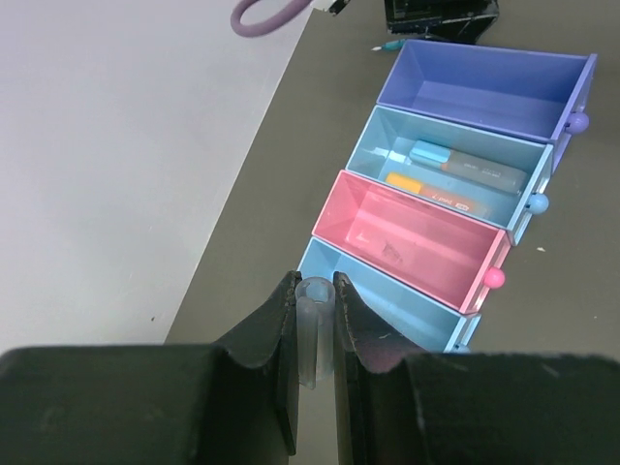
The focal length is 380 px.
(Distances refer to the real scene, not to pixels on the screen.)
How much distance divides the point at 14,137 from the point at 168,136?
15.5 cm

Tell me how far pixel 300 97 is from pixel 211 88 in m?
0.124

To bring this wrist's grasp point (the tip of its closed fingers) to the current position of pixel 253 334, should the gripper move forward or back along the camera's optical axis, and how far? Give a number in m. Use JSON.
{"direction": "back", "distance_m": 0.064}

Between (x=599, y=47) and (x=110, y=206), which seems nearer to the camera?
(x=599, y=47)

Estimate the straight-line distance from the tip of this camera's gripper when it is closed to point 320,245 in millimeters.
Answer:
254

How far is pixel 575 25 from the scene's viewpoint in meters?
0.368

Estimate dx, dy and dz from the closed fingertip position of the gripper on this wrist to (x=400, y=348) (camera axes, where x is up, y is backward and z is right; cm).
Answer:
(-0.4, 7.3, 1.6)

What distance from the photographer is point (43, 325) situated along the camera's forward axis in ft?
1.405

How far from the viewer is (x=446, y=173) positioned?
0.397 metres

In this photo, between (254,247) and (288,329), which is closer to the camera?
(288,329)

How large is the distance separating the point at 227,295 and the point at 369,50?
0.381m

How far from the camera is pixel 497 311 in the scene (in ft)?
1.170

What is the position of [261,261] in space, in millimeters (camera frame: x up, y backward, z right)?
(-38, -514, -73)

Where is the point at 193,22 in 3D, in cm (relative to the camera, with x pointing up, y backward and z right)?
(24.1, -43.0, -14.0)

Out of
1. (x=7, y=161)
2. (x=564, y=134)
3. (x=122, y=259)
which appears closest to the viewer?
(x=564, y=134)

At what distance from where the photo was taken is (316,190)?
0.490 m

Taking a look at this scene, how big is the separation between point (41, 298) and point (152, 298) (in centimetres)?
14.0

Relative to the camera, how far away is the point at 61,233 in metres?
0.407

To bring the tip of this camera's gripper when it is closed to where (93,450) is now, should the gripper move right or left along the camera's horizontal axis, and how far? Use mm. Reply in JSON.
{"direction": "left", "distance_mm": 18}

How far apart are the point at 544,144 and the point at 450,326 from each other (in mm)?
186

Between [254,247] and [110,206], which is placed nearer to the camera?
[110,206]

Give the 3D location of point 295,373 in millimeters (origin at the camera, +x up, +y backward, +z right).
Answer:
(-39, -104, -5)

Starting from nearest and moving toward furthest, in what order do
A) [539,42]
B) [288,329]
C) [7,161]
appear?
[288,329]
[7,161]
[539,42]

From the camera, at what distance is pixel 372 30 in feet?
1.617

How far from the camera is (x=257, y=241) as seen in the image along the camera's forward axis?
0.523m

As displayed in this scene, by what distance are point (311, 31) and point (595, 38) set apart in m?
0.349

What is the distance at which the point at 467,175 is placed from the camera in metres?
0.382
